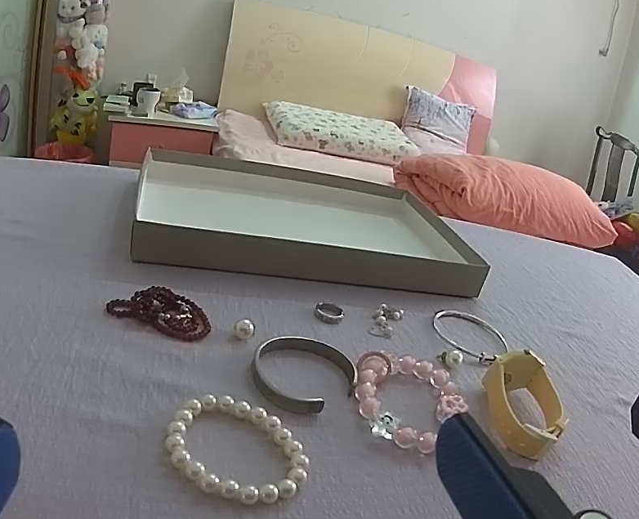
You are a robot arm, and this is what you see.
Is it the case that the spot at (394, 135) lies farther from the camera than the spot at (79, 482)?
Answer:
yep
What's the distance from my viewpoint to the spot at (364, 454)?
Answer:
Somewhere near 26.1 centimeters.
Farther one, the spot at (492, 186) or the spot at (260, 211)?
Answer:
That's the spot at (492, 186).
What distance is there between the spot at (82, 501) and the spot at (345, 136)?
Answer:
It comes to 200.7 centimeters.
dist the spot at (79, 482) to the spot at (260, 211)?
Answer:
About 37.1 centimeters, straight-line.
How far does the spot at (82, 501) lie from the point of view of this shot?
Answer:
Approximately 18.2 centimeters.
